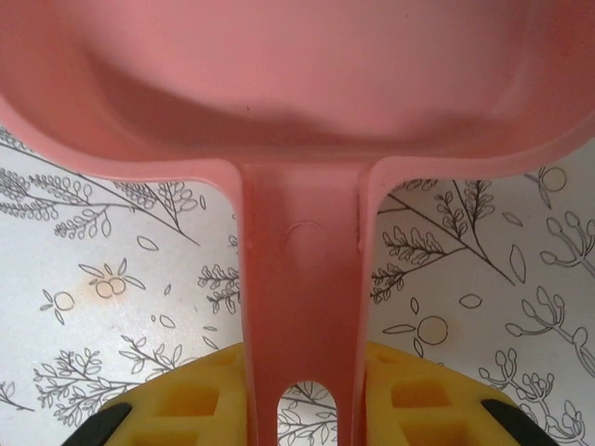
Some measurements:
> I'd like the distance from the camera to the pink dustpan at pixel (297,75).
Depth: 0.099 m.
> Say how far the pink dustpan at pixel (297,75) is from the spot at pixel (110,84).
About 0.052 m, straight-line.
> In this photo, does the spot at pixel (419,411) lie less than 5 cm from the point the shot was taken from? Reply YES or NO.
NO
